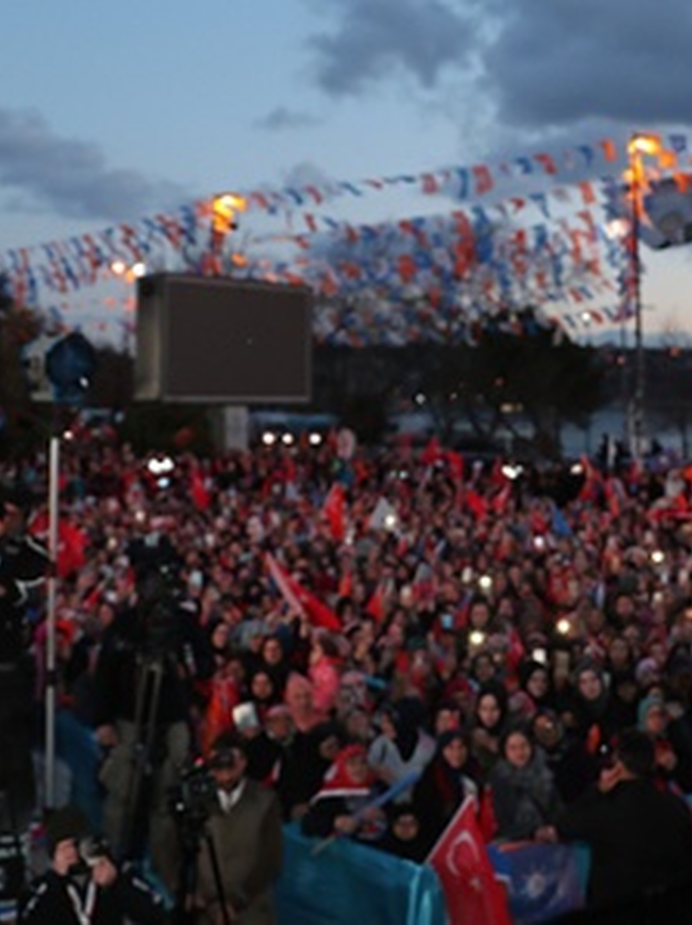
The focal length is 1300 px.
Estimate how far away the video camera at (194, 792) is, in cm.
649.4
